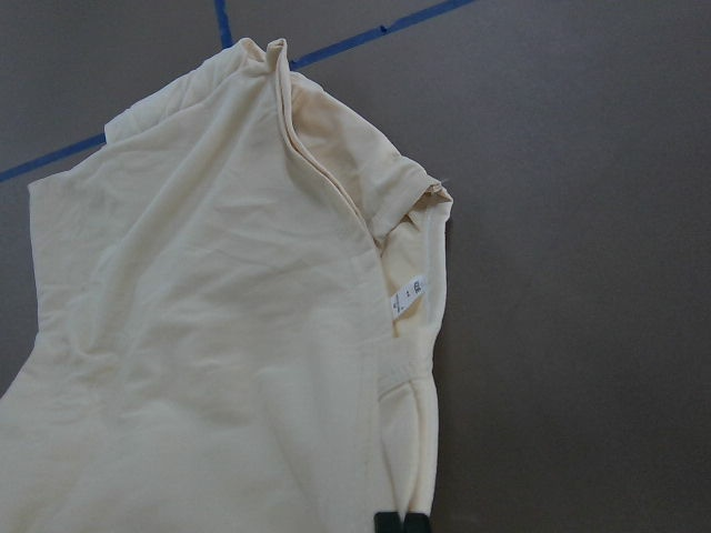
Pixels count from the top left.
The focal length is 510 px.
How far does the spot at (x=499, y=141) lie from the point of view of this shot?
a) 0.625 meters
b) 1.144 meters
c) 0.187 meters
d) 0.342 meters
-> d
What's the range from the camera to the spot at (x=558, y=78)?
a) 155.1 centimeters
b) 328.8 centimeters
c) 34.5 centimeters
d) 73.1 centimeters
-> c
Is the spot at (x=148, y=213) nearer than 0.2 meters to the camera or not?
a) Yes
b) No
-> b
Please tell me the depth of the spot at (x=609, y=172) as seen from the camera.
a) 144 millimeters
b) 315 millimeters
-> b
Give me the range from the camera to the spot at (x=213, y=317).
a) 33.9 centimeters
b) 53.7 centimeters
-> a
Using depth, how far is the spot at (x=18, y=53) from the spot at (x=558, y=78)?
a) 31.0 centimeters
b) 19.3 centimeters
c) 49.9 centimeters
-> c
